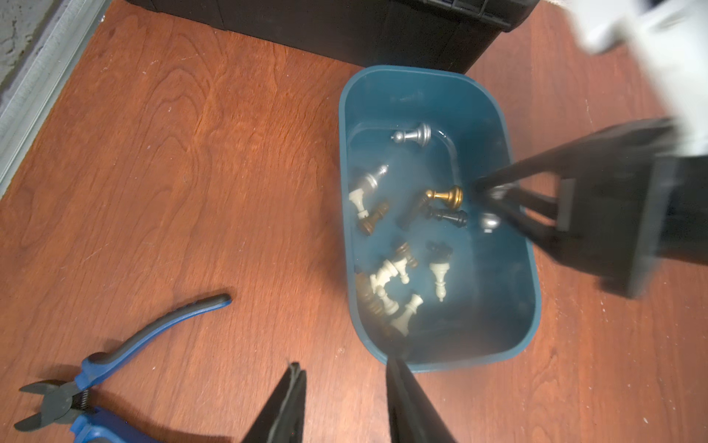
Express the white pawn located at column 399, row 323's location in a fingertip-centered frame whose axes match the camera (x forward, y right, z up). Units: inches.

(5.5, 1.8, -1.4)

